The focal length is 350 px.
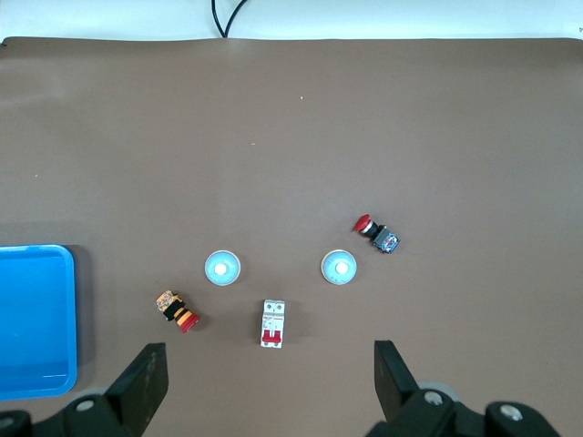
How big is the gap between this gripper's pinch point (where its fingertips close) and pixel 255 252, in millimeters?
493

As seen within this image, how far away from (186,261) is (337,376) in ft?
1.15

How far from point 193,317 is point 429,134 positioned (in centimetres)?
55.2

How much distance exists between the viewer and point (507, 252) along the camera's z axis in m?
0.67

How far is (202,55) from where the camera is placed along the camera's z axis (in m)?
0.67

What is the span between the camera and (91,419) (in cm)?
9.7

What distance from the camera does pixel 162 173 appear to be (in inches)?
25.72

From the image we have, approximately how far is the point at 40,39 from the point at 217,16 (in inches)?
13.13

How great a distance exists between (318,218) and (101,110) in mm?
454

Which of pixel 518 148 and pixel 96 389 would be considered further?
pixel 518 148

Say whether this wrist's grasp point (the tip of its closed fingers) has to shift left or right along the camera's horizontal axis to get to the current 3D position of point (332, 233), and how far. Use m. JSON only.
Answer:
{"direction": "right", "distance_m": 0.082}

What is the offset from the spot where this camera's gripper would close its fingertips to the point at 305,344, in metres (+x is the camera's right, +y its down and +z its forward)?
(0.033, 0.170, 0.485)

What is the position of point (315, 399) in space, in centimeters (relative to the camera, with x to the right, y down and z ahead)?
(4.1, 33.1, 64.6)

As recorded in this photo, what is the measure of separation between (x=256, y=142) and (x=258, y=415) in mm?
504

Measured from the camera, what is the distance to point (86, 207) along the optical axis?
2.120 feet

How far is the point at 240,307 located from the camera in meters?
0.65

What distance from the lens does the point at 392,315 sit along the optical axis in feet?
2.15

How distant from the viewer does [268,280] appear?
65.2 cm

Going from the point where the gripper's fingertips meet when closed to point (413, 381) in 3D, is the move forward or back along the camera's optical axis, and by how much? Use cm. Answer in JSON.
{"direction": "back", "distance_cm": 4.7}

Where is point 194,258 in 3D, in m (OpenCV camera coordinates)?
(-0.183, 0.070, 0.649)

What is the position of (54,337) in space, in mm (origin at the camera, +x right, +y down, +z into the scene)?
(-434, 213, 632)

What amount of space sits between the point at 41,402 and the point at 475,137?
37.06 inches

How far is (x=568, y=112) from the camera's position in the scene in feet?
2.24
